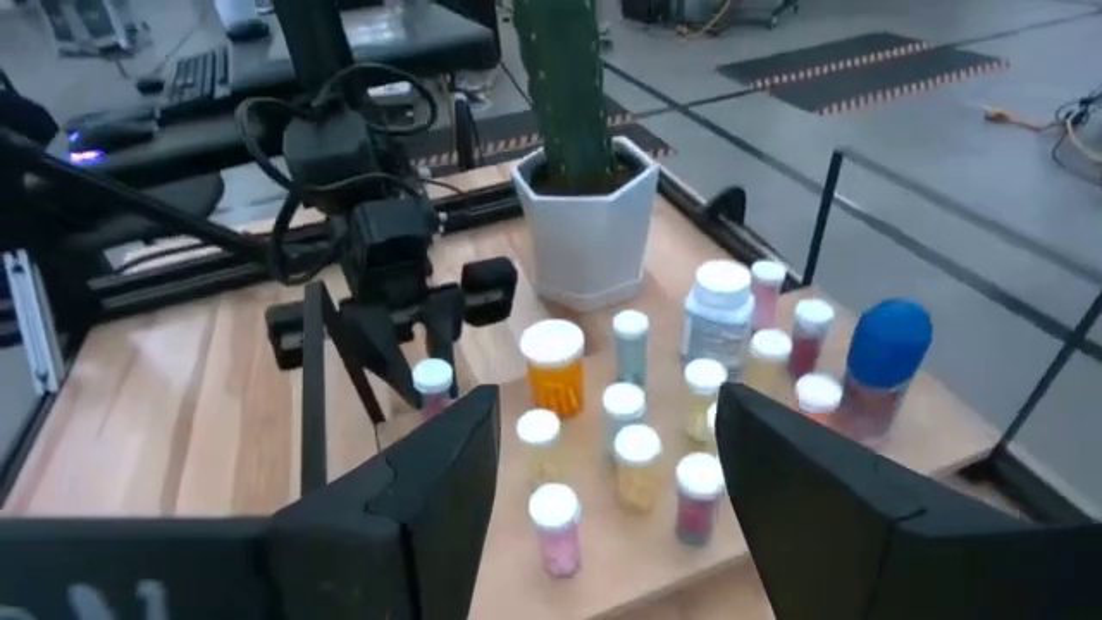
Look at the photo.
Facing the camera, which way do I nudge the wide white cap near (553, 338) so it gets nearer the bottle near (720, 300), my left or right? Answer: Left.
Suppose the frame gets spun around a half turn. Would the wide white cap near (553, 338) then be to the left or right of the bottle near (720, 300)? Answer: Right.
